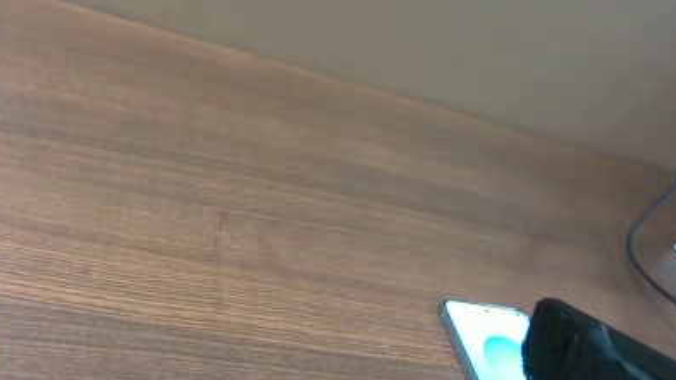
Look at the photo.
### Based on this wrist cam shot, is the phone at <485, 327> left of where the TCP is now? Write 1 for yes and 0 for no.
0

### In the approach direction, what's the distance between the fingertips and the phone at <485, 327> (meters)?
0.202 m

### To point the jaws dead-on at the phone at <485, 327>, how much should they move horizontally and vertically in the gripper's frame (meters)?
right 0.150 m, then down 0.205 m

